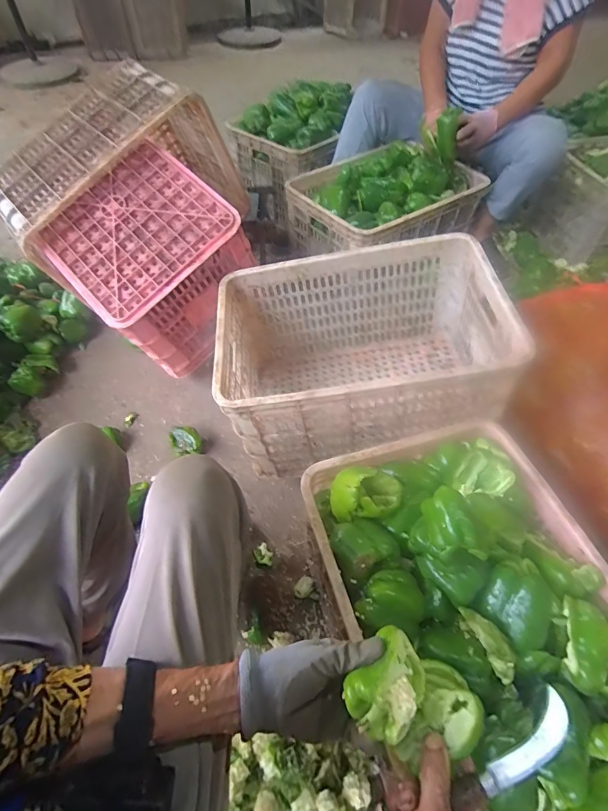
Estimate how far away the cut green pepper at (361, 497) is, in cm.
60.7
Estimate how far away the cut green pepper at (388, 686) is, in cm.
34.9
